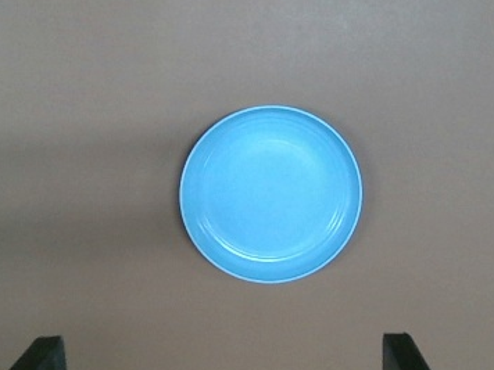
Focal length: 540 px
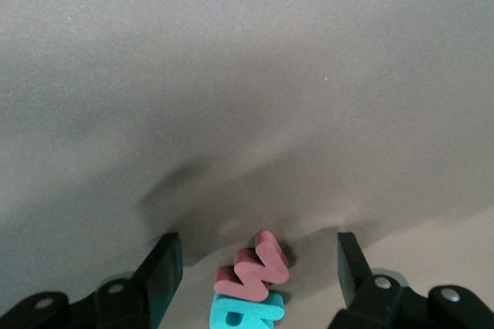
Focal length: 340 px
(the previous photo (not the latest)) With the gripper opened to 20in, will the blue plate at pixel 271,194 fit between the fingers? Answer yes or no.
yes

